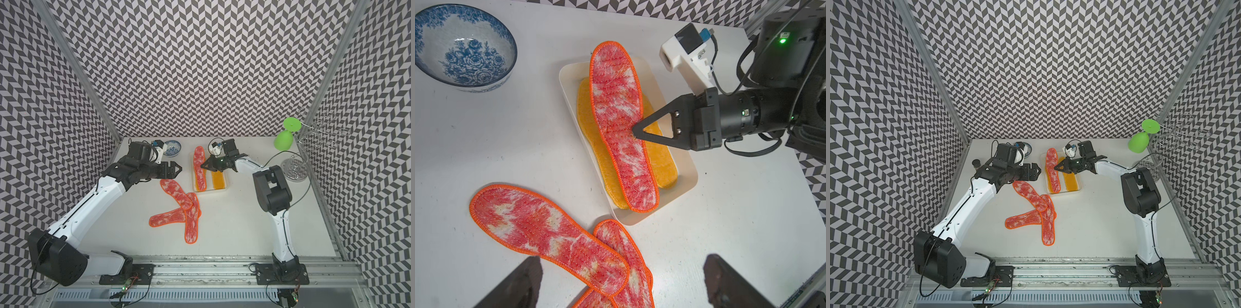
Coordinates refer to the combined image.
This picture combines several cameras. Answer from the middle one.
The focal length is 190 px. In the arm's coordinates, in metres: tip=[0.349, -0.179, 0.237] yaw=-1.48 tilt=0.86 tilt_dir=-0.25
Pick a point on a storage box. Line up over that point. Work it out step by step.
Storage box: pixel (568, 97)
Where the gripper would land: (561, 230)
Error right in the picture ≈ -0.003 m
Error up in the picture ≈ 0.220 m
Picture right, in the arm's axes = (cos(yaw), sin(yaw)) = (cos(-1.48), sin(-1.48)) = (0.091, -0.996)
Picture up, in the arm's axes = (-sin(yaw), cos(yaw)) = (0.996, 0.091)
Move = error right · picture right + error up · picture up = -0.003 · (0.091, -0.996) + 0.220 · (0.996, 0.091) = (0.219, 0.023) m
Target = tip + move = (0.349, -0.179) + (0.219, 0.023) = (0.568, -0.156) m
Distance to move = √(0.219² + 0.023²) = 0.220 m
Lined up before moving (within 0.02 m)? 0.220 ≥ 0.02, so no
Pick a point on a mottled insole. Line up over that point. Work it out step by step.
Mottled insole: pixel (619, 126)
Where the gripper would land: (561, 230)
Error right in the picture ≈ 0.069 m
Error up in the picture ≈ 0.143 m
Picture right, in the arm's axes = (cos(yaw), sin(yaw)) = (cos(-1.48), sin(-1.48)) = (0.091, -0.996)
Picture up, in the arm's axes = (-sin(yaw), cos(yaw)) = (0.996, 0.091)
Move = error right · picture right + error up · picture up = 0.069 · (0.091, -0.996) + 0.143 · (0.996, 0.091) = (0.149, -0.056) m
Target = tip + move = (0.349, -0.179) + (0.149, -0.056) = (0.498, -0.235) m
Distance to move = √(0.149² + (-0.056)²) = 0.159 m
Lined up before moving (within 0.02 m)? 0.159 ≥ 0.02, so no
